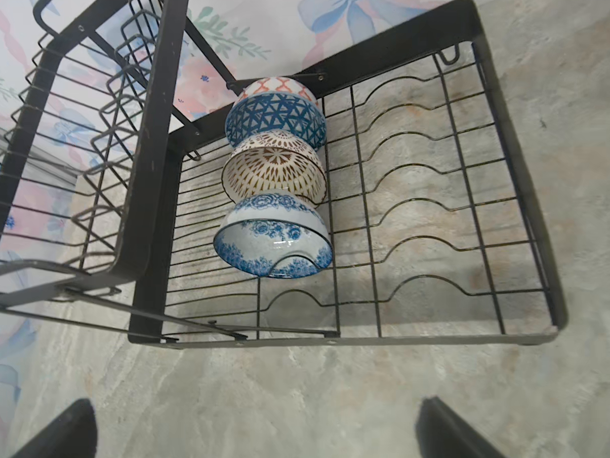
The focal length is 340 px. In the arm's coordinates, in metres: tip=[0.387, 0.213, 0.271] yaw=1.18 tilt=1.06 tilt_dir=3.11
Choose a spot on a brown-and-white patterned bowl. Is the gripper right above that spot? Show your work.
Brown-and-white patterned bowl: pixel (274, 161)
Where the gripper would land: (415, 414)
Error right in the image: about -0.091 m
Error up in the image: about 0.245 m
Image right, in the arm's axes = (cos(yaw), sin(yaw)) = (cos(1.18), sin(1.18)) = (0.381, 0.925)
Image up, in the arm's axes = (-sin(yaw), cos(yaw)) = (-0.925, 0.381)
Move = error right * image right + error up * image up = -0.091 * (0.381, 0.925) + 0.245 * (-0.925, 0.381) = (-0.261, 0.009) m
New position = tip + move = (0.387, 0.213) + (-0.261, 0.009) = (0.126, 0.222) m
Distance to move = sqrt((-0.261)^2 + 0.009^2) = 0.261 m
Lined up (within 0.02 m)? 0.261 >= 0.02, so no
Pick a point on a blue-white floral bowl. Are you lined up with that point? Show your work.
Blue-white floral bowl: pixel (270, 239)
Where the gripper would land: (415, 414)
Error right in the image: about -0.113 m
Error up in the image: about 0.167 m
Image right, in the arm's axes = (cos(yaw), sin(yaw)) = (cos(1.18), sin(1.18)) = (0.381, 0.925)
Image up, in the arm's axes = (-sin(yaw), cos(yaw)) = (-0.925, 0.381)
Move = error right * image right + error up * image up = -0.113 * (0.381, 0.925) + 0.167 * (-0.925, 0.381) = (-0.198, -0.041) m
New position = tip + move = (0.387, 0.213) + (-0.198, -0.041) = (0.189, 0.172) m
Distance to move = sqrt((-0.198)^2 + (-0.041)^2) = 0.202 m
Lined up (within 0.02 m)? 0.202 >= 0.02, so no
